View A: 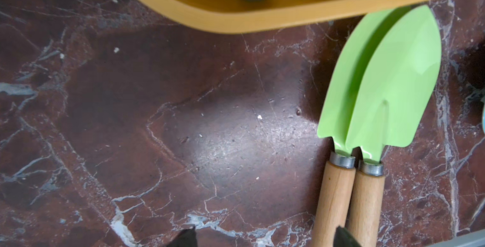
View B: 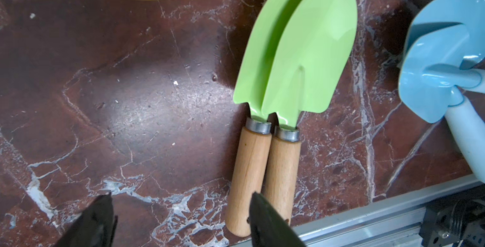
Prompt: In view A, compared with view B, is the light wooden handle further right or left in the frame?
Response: right

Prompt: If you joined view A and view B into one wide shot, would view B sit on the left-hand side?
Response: no

